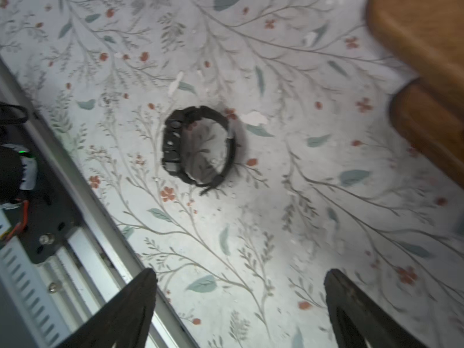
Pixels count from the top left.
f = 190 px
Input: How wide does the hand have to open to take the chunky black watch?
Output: 2.6 in
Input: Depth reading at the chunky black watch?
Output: 6.8 in
